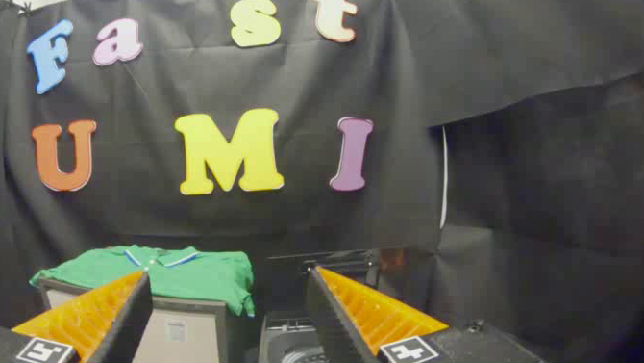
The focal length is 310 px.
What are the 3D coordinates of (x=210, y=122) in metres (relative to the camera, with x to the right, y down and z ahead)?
(-0.373, -0.229, 0.987)

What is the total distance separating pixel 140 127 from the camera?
0.94 metres

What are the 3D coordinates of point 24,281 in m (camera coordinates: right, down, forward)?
(-1.208, 0.569, 0.795)

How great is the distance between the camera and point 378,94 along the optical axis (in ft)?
3.72

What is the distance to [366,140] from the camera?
1.14 metres

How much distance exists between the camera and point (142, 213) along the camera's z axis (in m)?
0.98

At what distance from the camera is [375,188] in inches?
45.97

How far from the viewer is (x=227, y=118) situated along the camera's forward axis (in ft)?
3.30

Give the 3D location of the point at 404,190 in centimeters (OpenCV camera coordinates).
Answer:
(31.8, 4.2, 116.0)

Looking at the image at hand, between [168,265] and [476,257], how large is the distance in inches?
37.50

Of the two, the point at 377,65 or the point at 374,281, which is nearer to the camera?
the point at 374,281

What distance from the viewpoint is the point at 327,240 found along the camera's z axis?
1.15m

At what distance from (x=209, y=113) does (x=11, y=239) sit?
107.7 cm

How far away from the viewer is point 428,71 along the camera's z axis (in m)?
1.03

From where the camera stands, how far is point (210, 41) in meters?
0.98

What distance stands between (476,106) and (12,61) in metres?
1.85

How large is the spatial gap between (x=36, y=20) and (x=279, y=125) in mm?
1317

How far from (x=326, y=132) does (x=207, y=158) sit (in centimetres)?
43.2

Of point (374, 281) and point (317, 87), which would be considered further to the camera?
point (317, 87)

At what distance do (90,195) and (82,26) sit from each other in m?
0.85
